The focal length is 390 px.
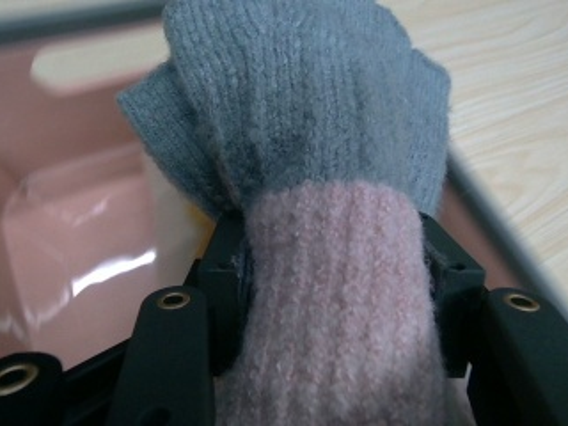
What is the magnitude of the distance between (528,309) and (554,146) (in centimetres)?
28.4

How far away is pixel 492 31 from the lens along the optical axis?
0.341 metres

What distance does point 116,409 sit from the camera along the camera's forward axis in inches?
1.90

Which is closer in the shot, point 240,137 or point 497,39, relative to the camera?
point 240,137

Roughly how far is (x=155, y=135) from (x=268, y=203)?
0.048 metres

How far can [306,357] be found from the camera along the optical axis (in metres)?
0.067

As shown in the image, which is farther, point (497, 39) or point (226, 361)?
point (497, 39)

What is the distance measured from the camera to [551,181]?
0.904ft

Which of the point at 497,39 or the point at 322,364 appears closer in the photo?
the point at 322,364

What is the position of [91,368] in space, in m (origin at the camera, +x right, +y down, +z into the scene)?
(-0.033, 0.026, 0.065)

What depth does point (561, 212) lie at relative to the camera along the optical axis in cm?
26.5

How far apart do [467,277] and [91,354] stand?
17.8 cm

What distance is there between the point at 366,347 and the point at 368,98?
5.5 cm

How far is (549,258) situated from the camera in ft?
0.812

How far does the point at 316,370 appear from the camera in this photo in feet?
0.216

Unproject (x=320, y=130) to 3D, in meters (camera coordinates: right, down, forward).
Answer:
(0.008, -0.018, 0.085)

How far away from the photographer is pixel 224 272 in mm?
77
